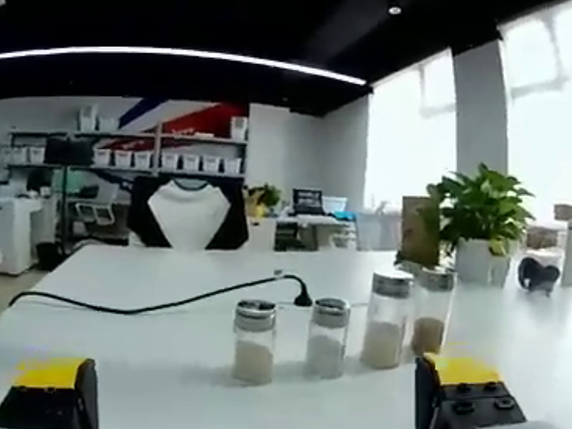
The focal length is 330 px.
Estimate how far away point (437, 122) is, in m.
2.970
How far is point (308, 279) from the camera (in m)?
0.847
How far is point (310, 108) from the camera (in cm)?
545.0
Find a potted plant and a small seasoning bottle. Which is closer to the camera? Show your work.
Potted plant: at (477, 216), depth ≈ 82.2 cm
Small seasoning bottle: at (254, 314), depth ≈ 32.5 cm
Comparison: 32.5 < 82.2
Closer to the camera: small seasoning bottle
